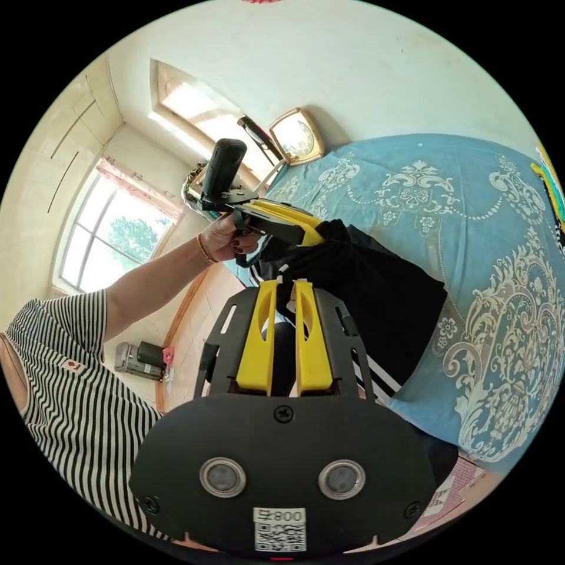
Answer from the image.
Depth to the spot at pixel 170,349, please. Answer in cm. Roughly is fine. 343 cm.
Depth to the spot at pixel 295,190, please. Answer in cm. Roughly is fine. 110 cm.
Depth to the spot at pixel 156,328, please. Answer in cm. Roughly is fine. 365 cm.
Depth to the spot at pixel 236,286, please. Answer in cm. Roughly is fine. 253 cm.
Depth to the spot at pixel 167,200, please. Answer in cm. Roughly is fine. 284 cm.
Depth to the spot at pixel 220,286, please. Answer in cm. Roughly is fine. 301 cm.
